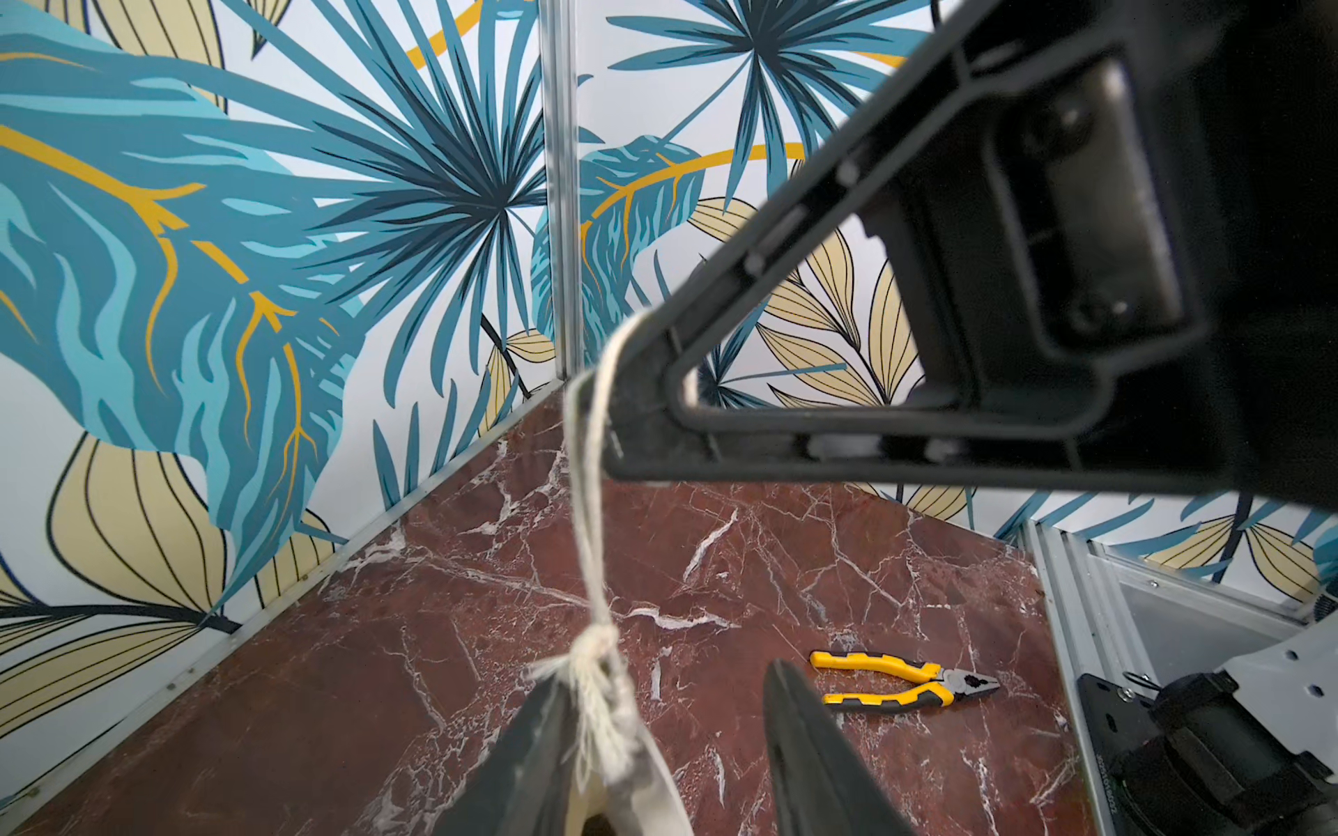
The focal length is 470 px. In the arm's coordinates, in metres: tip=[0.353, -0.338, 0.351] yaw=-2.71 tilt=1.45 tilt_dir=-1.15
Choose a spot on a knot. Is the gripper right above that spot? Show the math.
Knot: at (597, 648)
Going straight down, the gripper lands at: (669, 681)
Gap right in the picture ≈ -0.015 m
Gap up in the picture ≈ 0.006 m
Picture right, in the arm's axes = (cos(yaw), sin(yaw)) = (cos(-2.71), sin(-2.71)) = (-0.908, -0.418)
Picture up, in the arm's axes = (-sin(yaw), cos(yaw)) = (0.418, -0.908)
Move = gap right × picture right + gap up × picture up = -0.015 × (-0.908, -0.418) + 0.006 × (0.418, -0.908) = (0.016, 0.001) m
Target = tip + move = (0.353, -0.338) + (0.016, 0.001) = (0.369, -0.337) m
Length of the move = √(0.016² + 0.001²) = 0.016 m
Lined up (within 0.02 m)? 0.016 < 0.02, so yes
